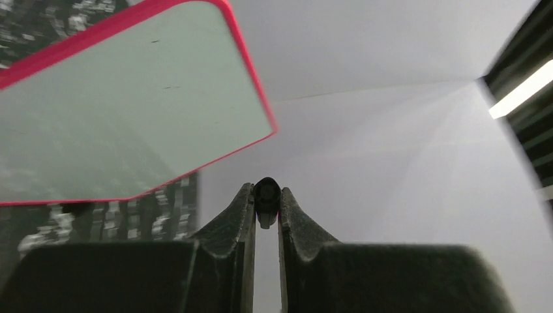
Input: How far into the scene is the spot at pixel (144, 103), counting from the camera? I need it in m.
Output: ~0.223 m.
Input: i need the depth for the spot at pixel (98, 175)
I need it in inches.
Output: ~12.6 in.
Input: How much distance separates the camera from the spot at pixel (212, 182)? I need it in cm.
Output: ~92.5 cm.
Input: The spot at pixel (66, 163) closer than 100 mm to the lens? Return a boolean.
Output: False
